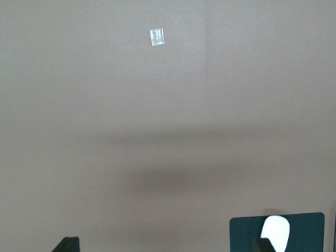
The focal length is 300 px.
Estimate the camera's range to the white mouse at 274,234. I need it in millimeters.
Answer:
612
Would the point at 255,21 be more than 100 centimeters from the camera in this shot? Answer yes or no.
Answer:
no
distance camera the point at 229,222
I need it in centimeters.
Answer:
62.5
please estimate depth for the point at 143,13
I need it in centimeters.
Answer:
56.0
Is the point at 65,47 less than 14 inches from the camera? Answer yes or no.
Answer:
no
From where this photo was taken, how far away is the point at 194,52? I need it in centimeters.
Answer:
56.7
